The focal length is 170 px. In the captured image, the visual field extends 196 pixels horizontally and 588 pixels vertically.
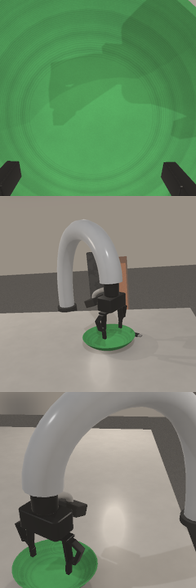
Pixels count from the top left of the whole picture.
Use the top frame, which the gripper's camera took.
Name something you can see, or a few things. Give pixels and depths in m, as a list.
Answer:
- bowl (90, 97): 0.127 m

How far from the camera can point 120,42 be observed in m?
0.115

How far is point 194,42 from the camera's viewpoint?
0.100 m

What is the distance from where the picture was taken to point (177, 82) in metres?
0.116

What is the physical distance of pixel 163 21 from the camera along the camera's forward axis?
100 millimetres

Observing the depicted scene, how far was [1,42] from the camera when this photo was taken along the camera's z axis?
4.05 inches

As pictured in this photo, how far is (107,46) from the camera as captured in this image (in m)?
0.118

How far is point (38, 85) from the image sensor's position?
125mm
